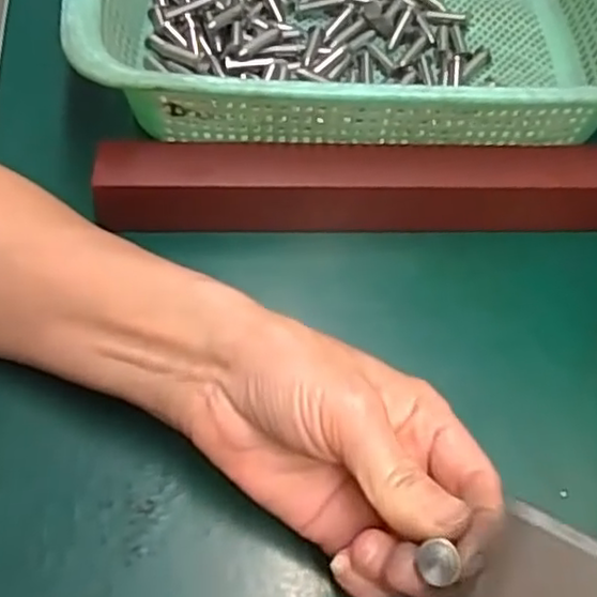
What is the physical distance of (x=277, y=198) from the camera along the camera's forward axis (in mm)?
324

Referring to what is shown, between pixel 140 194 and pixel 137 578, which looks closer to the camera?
pixel 137 578

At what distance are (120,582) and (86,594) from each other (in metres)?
0.01

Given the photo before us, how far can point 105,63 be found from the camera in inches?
11.45

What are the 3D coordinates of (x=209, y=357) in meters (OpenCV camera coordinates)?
(-0.031, 0.018, 0.264)

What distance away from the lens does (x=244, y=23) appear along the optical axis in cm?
39.5

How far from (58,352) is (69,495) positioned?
52mm

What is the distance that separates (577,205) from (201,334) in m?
0.19

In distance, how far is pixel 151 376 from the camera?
273mm

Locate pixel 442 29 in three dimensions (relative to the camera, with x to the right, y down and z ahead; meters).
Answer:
(0.090, -0.167, 0.417)

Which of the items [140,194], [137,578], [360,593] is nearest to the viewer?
[360,593]

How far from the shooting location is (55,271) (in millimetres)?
280

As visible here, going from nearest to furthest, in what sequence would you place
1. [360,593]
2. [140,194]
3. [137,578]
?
1. [360,593]
2. [137,578]
3. [140,194]

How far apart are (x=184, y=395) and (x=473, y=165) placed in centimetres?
16.8

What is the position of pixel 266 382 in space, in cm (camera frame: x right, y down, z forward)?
(-1.0, 2.5, 24.6)

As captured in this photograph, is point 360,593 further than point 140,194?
No

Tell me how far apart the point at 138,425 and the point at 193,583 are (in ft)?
0.20

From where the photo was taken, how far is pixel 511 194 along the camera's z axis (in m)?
0.33

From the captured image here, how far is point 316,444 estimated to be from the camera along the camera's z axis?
9.46 inches

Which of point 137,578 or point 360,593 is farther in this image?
point 137,578

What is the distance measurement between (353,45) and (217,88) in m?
0.15

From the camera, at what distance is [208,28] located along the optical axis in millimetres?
384

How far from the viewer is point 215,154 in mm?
326
